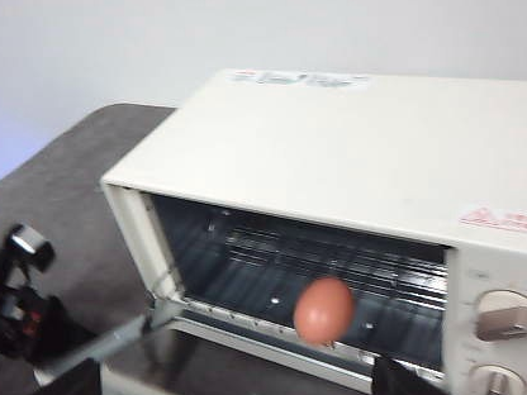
What's the lateral misalignment of the toaster oven at (416, 150) relative to the jaws? Reply in plain English.
Answer:
Probably 134 mm right.
After a 200 mm push forward along its pointing axis, is the end effector still shy of the toaster oven at (416, 150)? (Y/N)
Answer:
Y
